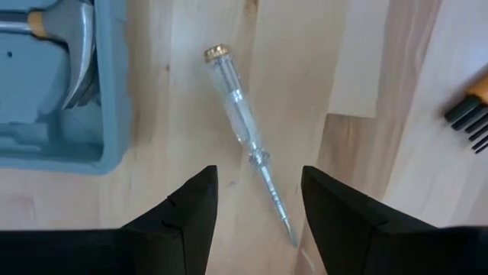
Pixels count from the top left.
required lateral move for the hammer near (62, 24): Left
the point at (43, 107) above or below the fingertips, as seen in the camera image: Above
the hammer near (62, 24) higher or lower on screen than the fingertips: Higher
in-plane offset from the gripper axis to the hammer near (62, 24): Left: 98 mm, up: 65 mm
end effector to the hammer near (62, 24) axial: 34 mm
